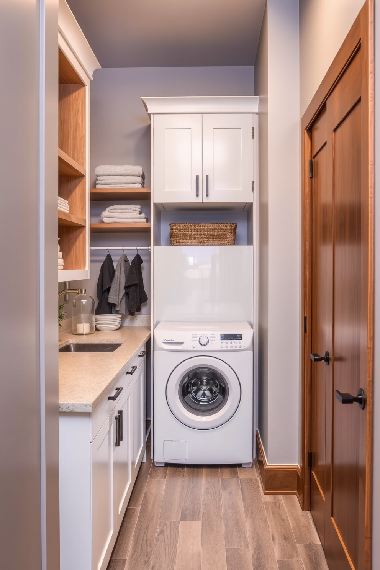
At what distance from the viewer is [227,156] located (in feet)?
8.77

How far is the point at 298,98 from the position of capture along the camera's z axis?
220cm

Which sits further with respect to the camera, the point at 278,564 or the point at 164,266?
the point at 164,266

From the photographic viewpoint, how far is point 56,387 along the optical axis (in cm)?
73

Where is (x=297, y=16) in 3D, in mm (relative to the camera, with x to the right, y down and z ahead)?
(617, -1539, 2195)

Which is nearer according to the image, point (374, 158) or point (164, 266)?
point (374, 158)

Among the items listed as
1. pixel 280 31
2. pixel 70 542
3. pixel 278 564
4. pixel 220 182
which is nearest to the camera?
pixel 70 542

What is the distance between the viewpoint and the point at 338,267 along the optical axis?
4.99 feet

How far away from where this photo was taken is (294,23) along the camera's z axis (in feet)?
7.21

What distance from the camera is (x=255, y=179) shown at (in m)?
2.66

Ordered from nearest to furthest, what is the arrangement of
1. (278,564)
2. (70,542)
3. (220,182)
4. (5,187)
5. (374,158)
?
(5,187), (374,158), (70,542), (278,564), (220,182)

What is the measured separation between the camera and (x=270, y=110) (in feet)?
7.29

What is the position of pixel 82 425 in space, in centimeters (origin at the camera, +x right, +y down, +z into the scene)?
(-38, 49, 135)

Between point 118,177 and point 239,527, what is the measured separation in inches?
91.8

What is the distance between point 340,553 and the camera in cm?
149

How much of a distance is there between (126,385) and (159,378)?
0.55 metres

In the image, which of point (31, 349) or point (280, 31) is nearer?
point (31, 349)

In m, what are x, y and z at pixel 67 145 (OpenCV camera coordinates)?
(-0.69, -0.78, 2.15)

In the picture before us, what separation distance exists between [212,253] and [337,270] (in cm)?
126

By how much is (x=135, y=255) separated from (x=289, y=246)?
1.35 m

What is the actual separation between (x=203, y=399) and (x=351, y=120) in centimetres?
192

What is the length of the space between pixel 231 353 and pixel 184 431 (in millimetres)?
608

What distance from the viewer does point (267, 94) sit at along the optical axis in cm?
225
